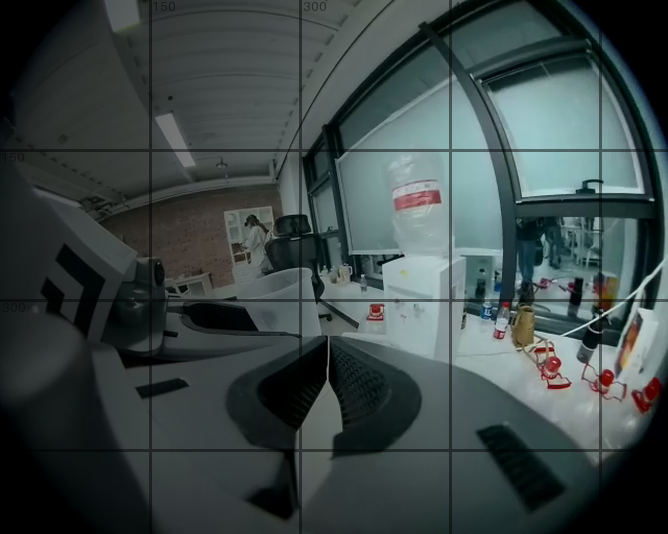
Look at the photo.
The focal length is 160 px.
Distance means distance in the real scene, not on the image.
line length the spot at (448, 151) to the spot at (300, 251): 1.39 m
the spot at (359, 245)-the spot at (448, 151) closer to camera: the spot at (448, 151)
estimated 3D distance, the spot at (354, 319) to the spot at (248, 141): 3.13 m
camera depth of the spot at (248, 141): 2.03 m
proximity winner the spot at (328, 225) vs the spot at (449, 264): the spot at (449, 264)
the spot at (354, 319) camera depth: 1.68 m
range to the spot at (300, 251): 1.41 m
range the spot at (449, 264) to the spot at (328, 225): 2.06 m
